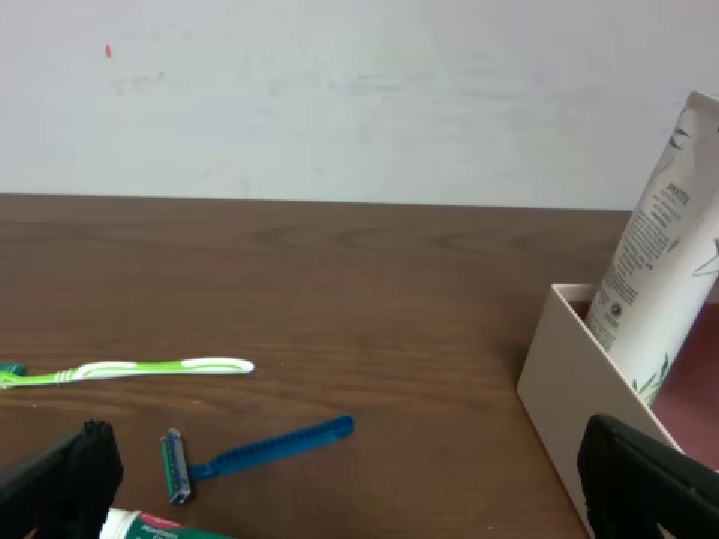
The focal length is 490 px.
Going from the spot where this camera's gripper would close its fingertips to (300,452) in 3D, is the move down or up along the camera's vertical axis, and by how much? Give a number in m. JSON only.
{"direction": "down", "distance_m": 0.078}

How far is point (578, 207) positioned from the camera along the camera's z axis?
0.668m

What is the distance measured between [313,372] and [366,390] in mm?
41

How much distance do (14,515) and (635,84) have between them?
69.1cm

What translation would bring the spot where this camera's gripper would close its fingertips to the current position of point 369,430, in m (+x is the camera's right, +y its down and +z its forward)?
(0.011, 0.070, 0.219)

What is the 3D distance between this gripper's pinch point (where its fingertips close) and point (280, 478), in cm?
20.6

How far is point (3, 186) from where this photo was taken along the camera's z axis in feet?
1.872

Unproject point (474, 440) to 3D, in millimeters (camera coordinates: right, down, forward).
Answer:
(73, 110, 315)

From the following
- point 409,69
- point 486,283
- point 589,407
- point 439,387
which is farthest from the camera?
point 409,69

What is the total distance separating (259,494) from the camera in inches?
10.55

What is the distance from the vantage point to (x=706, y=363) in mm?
356

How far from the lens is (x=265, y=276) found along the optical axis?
46.1 cm

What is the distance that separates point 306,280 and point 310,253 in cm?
5.1

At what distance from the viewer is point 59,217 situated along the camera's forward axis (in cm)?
52.8

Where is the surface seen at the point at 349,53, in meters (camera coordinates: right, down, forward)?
(-0.011, -0.238, 0.535)

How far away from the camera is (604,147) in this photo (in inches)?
24.60

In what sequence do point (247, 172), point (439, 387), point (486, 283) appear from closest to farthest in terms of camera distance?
point (439, 387)
point (486, 283)
point (247, 172)

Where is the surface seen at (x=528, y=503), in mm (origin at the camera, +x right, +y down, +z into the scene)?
(96, 134, 280)

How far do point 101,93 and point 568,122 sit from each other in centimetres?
54.8

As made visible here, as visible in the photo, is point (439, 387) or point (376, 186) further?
point (376, 186)

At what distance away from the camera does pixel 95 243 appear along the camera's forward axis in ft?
1.596

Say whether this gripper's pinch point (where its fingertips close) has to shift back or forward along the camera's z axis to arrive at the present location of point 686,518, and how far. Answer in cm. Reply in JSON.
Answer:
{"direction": "back", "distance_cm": 3.3}

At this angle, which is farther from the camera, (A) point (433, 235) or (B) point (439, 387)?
(A) point (433, 235)

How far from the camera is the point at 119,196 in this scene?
58.7 cm

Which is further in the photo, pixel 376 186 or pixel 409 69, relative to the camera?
pixel 376 186

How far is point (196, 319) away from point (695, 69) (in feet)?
2.051

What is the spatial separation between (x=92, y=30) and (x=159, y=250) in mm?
246
